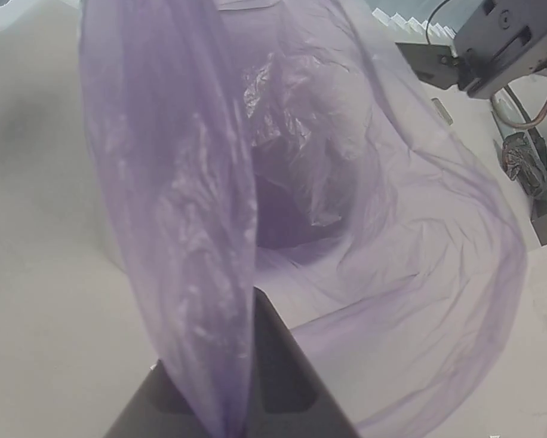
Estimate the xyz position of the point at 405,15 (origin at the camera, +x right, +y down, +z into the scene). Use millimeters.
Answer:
(644, -877, 1162)

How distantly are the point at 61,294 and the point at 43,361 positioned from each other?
0.255 ft

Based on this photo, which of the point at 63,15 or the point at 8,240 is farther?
the point at 63,15

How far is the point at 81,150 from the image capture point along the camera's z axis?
1.168ft

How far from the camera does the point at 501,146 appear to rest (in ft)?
4.282

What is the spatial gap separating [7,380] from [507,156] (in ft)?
5.331

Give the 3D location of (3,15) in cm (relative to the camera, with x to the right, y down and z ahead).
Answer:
(-43.7, -30.4, 30.4)

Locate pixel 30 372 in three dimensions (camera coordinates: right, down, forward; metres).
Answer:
(-0.244, 0.182, 0.264)

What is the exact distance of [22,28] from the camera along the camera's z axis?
0.327 meters

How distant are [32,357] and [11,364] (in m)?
0.025

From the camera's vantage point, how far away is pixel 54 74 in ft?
1.148

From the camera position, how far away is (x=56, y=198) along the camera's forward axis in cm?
32.5

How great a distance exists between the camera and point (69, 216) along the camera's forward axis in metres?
0.331

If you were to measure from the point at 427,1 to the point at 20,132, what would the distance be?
156.8cm

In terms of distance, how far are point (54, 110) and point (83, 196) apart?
13.7 cm

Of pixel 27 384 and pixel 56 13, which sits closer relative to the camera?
pixel 27 384

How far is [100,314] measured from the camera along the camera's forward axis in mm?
326

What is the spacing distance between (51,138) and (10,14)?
257 mm

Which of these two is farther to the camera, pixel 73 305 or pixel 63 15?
pixel 63 15

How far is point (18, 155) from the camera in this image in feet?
0.998

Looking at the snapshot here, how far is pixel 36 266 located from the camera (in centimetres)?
29.6
